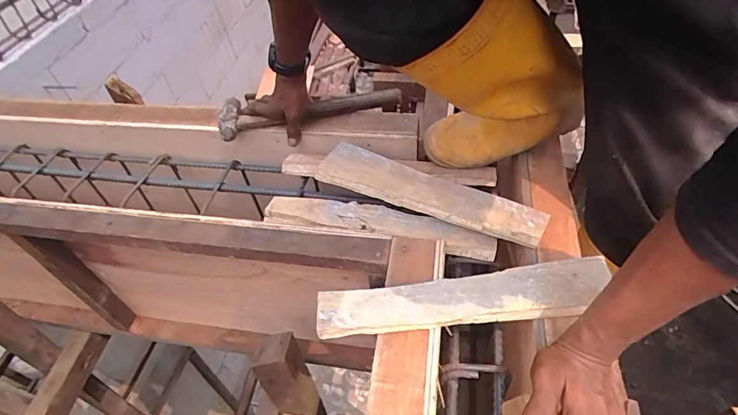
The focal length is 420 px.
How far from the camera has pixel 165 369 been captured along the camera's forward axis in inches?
77.36

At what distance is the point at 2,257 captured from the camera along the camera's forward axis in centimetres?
81.1

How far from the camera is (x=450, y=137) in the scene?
66.3 cm

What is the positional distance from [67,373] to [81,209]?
1.574 ft

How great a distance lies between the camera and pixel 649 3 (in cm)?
42.0

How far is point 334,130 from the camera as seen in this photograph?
72.8cm

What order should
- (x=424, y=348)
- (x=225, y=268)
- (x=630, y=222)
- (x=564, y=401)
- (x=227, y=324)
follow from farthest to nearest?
1. (x=227, y=324)
2. (x=225, y=268)
3. (x=630, y=222)
4. (x=424, y=348)
5. (x=564, y=401)

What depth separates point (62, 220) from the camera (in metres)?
0.627

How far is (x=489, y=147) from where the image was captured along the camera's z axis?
0.647 m

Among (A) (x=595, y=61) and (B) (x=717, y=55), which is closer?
(B) (x=717, y=55)

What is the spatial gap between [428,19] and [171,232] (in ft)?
1.486

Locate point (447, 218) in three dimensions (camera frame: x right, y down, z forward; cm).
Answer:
(10.8, 1.4, 58.1)

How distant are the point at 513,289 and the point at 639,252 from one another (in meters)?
0.153

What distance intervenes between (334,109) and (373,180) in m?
0.186

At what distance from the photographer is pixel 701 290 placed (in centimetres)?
33.3

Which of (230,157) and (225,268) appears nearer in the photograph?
(225,268)

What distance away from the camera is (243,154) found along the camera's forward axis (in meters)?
0.772

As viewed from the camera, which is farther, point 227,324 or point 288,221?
point 227,324

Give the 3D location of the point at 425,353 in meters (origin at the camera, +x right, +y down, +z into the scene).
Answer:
(0.063, 0.162, 0.468)

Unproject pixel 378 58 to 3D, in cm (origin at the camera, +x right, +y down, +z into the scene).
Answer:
(1.0, -15.8, 44.7)

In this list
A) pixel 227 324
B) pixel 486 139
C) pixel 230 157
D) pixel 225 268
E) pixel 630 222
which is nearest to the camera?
pixel 630 222

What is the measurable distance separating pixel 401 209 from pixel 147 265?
0.452m

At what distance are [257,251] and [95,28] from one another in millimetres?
1877
